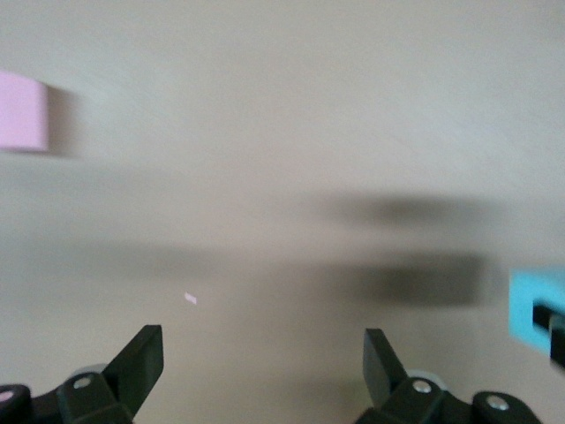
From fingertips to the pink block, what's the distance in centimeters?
Around 29.4 centimetres.
